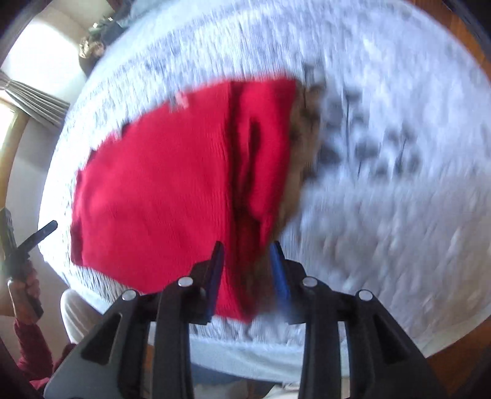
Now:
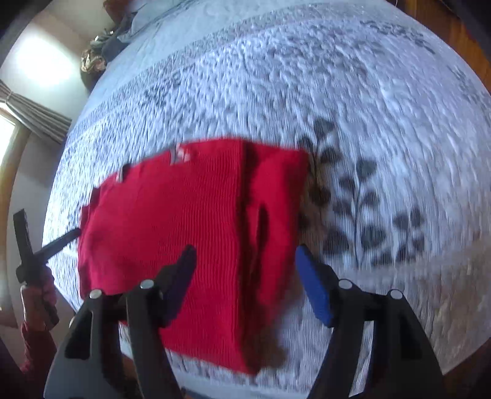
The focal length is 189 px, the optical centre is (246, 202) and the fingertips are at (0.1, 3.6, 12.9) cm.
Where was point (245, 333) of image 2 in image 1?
[238, 269]
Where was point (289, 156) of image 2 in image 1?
[280, 90]
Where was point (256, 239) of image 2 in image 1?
[248, 155]
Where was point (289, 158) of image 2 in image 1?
[279, 89]
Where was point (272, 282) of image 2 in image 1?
[266, 191]
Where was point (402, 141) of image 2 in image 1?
[386, 76]
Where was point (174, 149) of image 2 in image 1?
[173, 98]
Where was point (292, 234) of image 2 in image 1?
[284, 151]
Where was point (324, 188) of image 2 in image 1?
[314, 114]
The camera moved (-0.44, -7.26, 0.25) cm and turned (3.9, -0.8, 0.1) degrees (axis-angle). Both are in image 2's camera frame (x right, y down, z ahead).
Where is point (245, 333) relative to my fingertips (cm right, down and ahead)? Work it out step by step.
Same point in image 1: (238, 269)
Lens distortion: too large to triangulate
Depth by eye ≈ 16.4 cm
Right of the camera ≈ -0.1 cm
Down from the camera ≈ 13.8 cm
From the fingertips = (right, down, depth) - fingertips = (-0.1, 13.8, 16.4) - (0.1, 3.6, 12.9) = (-0.2, 10.2, 3.5) cm
Between the fingers? no
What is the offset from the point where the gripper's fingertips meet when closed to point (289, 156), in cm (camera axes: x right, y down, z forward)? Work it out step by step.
Same point in image 1: (280, 90)
Lens distortion: too large to triangulate
Depth by eye ≈ 19.6 cm
Right of the camera ≈ 4.6 cm
Down from the camera ≈ -5.0 cm
From the fingertips = (right, down, depth) - fingertips = (4.6, -5.0, 19.6) - (0.1, 3.6, 12.9) = (4.5, -8.6, 6.7) cm
Between the fingers? no
